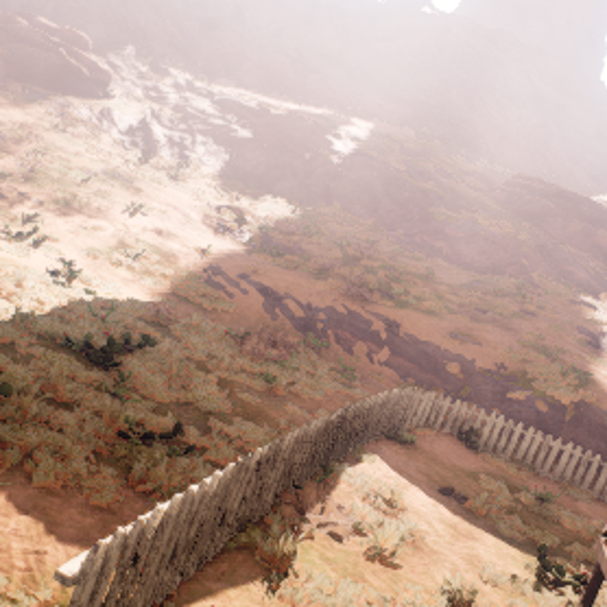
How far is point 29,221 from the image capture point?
23644mm

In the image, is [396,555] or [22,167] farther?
[22,167]

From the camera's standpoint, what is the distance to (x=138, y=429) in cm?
818

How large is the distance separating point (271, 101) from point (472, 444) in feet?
143

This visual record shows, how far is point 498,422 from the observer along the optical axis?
15.7m

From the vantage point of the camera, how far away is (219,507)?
5.81 meters

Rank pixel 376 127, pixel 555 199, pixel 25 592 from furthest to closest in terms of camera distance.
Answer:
pixel 376 127 > pixel 555 199 > pixel 25 592

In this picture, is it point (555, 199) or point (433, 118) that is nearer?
point (555, 199)

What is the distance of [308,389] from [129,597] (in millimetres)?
10633

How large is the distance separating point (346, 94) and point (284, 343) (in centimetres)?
4816

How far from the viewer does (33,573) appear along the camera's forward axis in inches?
199

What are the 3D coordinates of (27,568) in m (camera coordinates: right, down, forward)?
(-2.01, 1.95, 5.09)

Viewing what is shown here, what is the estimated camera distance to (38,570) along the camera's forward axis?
510 cm

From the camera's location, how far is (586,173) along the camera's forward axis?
62.5 metres

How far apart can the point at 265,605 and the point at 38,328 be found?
289 inches

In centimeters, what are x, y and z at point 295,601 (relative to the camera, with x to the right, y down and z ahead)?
(-6, 254, 581)

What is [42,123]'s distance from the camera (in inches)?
1466

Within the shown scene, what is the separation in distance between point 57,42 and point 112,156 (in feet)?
37.0

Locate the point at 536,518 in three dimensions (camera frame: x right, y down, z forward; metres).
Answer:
(4.10, 3.79, 11.95)

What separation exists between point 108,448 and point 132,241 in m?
17.6

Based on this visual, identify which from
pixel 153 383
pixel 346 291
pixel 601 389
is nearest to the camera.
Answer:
pixel 153 383

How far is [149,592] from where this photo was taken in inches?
192

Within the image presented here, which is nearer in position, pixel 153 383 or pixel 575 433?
pixel 153 383
